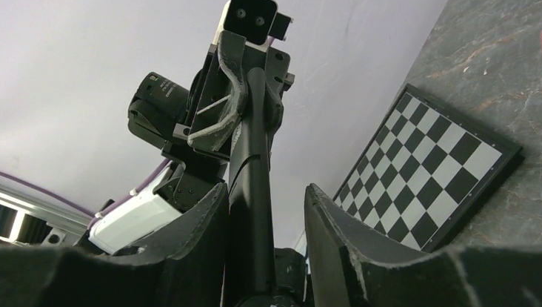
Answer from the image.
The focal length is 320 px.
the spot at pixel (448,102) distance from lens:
49.3 centimeters
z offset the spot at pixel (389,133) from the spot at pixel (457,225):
22.4 centimeters
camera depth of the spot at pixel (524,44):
39.7 centimeters
